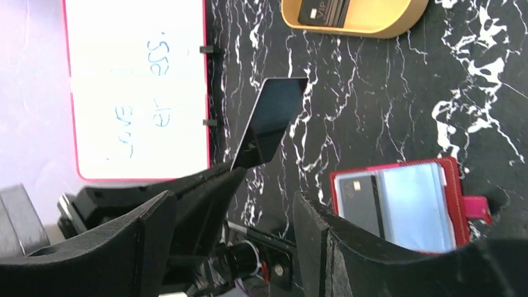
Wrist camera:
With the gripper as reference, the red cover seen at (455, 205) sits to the right.
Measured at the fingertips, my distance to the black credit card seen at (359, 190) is 28 centimetres.
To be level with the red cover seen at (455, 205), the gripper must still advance 8 centimetres.
